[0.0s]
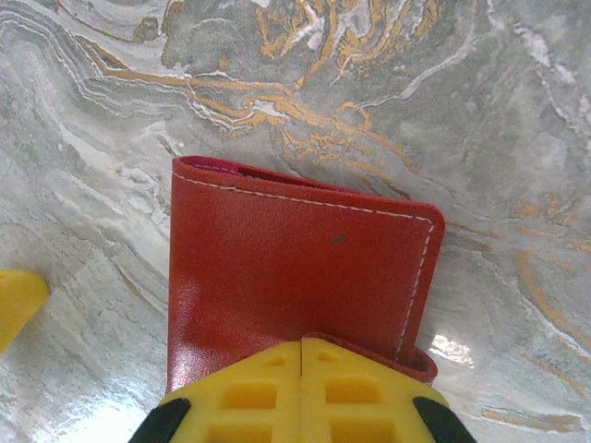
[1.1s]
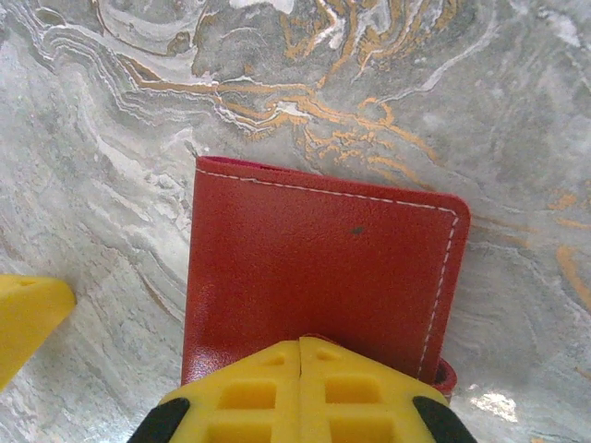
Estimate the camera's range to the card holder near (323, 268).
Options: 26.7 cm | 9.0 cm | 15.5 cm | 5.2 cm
9.0 cm
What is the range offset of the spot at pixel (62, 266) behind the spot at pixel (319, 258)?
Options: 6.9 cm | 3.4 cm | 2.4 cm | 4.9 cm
6.9 cm
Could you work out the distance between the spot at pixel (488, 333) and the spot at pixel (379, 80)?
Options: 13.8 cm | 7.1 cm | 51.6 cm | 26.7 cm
7.1 cm
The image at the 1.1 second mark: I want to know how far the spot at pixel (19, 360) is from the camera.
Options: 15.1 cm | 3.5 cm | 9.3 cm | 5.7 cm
15.1 cm
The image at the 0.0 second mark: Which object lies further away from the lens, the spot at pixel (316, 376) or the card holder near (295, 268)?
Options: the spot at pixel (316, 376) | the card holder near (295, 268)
the card holder near (295, 268)
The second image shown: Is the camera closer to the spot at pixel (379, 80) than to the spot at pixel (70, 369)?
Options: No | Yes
Yes
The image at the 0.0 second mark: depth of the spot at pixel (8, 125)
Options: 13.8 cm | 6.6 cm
13.8 cm
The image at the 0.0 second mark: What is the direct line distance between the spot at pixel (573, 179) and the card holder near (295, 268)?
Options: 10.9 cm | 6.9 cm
6.9 cm
